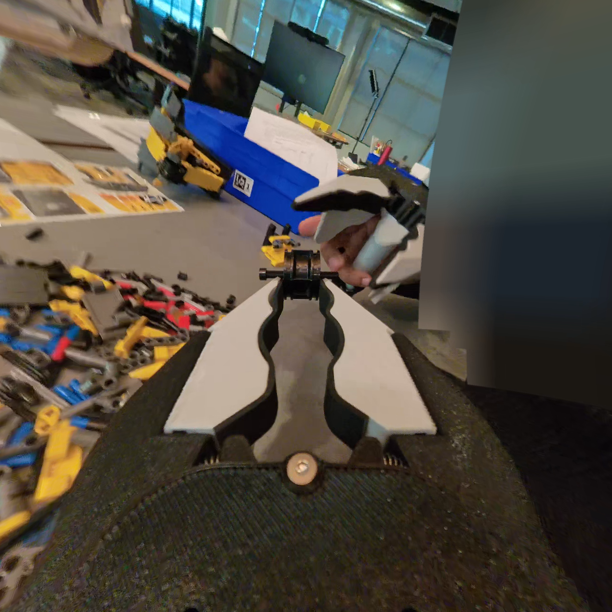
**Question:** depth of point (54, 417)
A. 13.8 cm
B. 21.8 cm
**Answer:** A. 13.8 cm

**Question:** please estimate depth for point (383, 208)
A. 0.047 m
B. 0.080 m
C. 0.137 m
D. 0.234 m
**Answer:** D. 0.234 m

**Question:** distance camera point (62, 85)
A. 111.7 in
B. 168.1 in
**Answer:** A. 111.7 in

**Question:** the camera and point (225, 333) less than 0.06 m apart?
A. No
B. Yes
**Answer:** A. No

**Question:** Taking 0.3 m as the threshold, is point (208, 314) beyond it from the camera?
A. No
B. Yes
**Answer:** A. No

